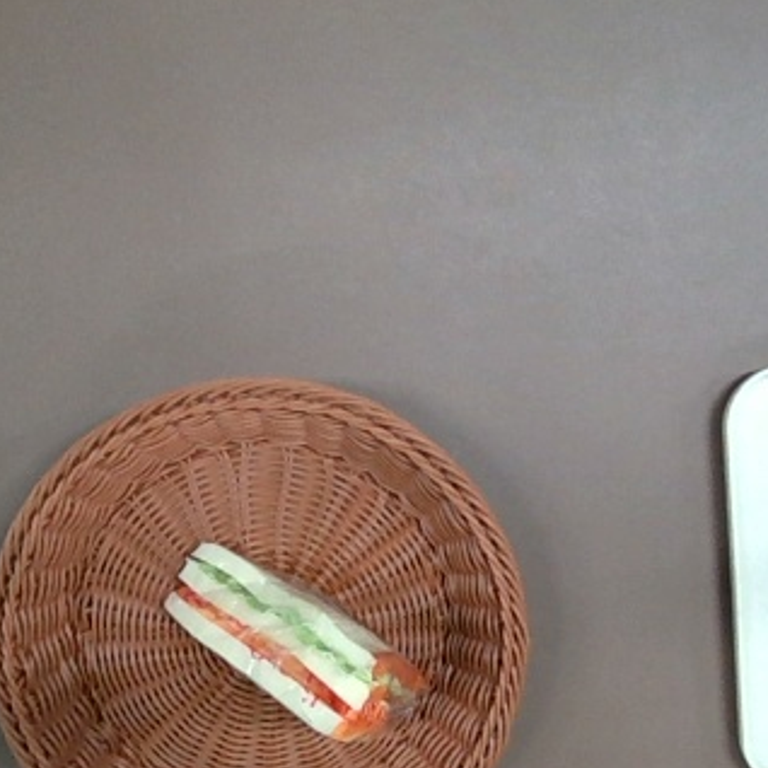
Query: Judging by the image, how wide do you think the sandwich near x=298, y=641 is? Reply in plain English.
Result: I'd put it at 5.2 cm.
